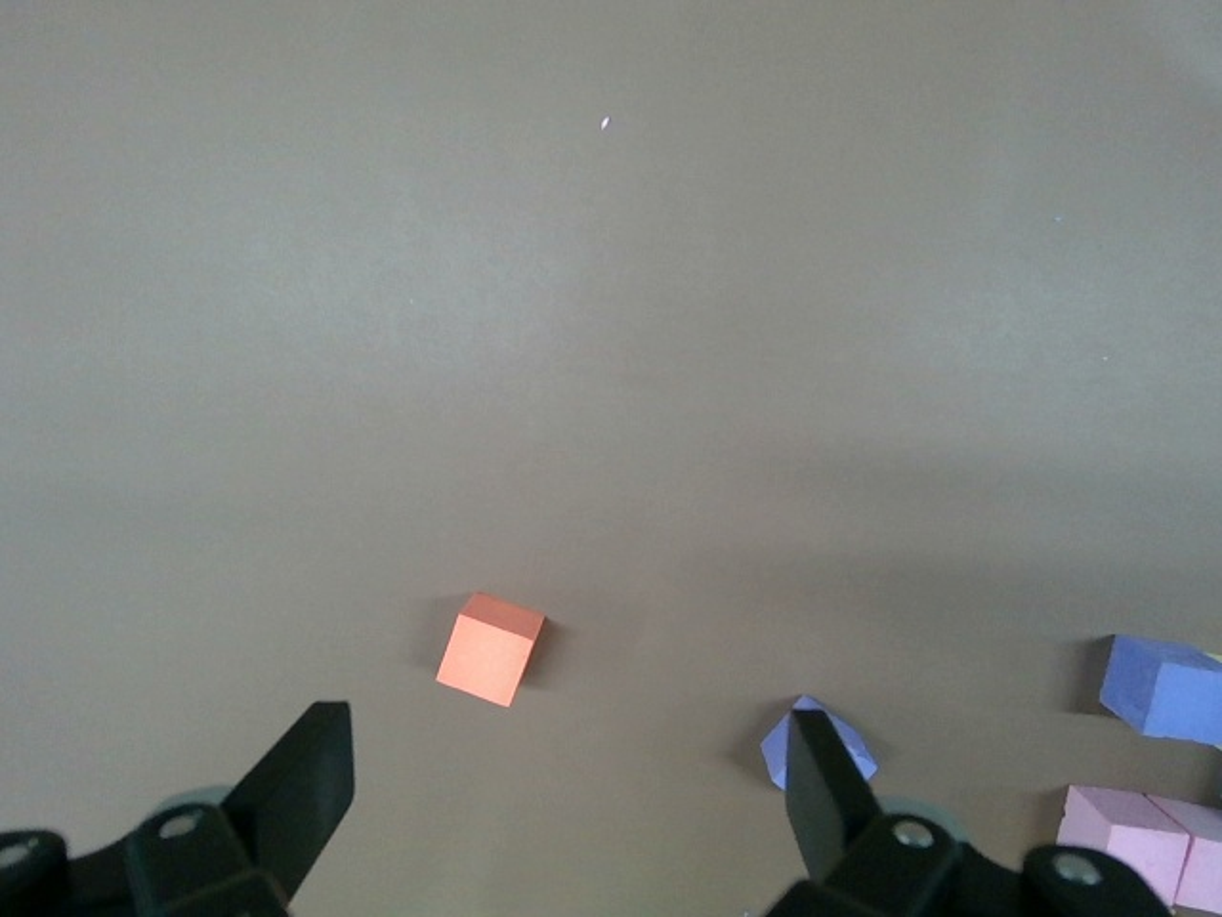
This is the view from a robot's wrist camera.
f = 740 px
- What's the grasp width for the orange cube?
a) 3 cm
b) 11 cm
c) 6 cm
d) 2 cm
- c
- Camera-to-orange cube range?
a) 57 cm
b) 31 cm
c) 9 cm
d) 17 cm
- a
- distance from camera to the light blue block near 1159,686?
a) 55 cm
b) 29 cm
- a
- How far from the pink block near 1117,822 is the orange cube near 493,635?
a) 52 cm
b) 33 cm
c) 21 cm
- a
